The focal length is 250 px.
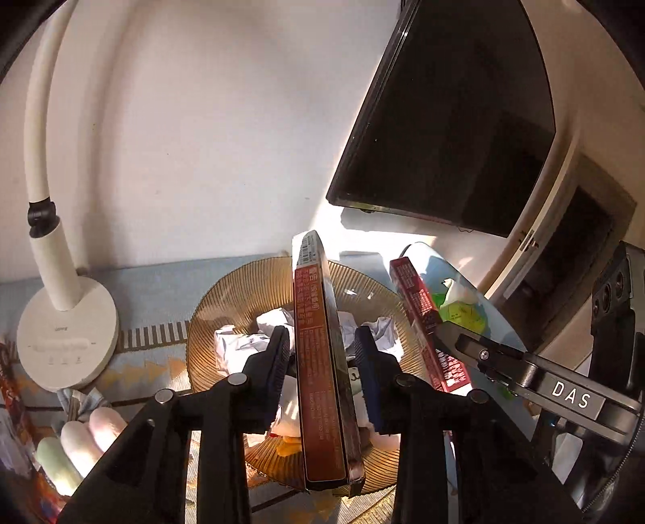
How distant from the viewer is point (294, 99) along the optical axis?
247 millimetres

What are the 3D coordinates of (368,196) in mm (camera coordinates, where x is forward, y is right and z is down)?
(269, 55, -83)

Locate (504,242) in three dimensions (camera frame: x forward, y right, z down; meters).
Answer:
(1.340, 1.259, -0.179)

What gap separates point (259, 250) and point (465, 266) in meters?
1.086

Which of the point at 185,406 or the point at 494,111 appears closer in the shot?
the point at 185,406

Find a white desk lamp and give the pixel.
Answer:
(65, 343)

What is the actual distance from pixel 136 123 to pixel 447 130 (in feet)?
1.205

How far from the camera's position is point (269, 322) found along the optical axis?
9.65 inches

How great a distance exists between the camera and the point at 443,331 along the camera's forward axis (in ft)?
0.457

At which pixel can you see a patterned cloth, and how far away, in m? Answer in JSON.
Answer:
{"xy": [153, 334], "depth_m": 0.222}

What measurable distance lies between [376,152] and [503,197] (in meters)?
0.517

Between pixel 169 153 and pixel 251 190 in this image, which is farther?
pixel 251 190

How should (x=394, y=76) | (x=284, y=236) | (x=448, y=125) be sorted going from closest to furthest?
(x=394, y=76) → (x=448, y=125) → (x=284, y=236)

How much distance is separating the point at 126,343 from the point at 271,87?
326 millimetres

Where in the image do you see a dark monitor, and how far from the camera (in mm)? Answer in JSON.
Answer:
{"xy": [463, 141], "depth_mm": 283}

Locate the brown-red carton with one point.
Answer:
(322,362)

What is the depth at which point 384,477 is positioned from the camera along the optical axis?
0.143m

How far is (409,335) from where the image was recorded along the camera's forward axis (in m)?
0.290

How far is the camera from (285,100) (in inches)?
9.55

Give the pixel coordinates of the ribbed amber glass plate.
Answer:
(226,306)

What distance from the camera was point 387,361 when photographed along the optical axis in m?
0.091

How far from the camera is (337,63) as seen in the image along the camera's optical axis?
0.760 ft
